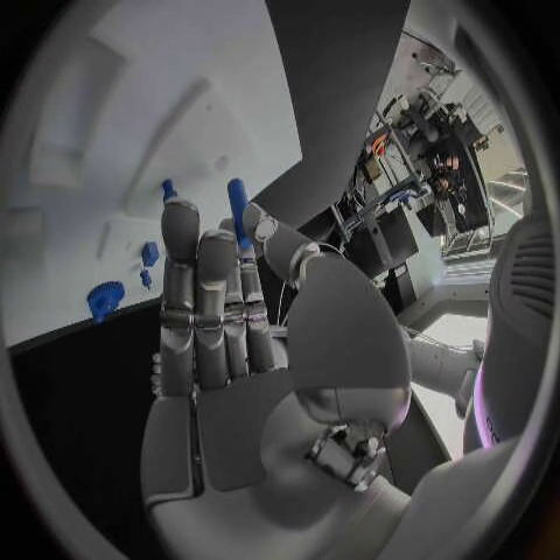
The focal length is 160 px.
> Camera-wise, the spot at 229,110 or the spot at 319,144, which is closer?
The spot at 229,110.
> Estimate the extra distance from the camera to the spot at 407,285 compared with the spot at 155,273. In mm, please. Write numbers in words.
Two thousand three hundred sixteen millimetres.
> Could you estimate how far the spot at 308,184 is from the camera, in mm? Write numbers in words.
Two hundred ninety-five millimetres.
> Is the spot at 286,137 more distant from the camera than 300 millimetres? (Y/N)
N.
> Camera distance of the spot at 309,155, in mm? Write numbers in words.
Two hundred six millimetres.
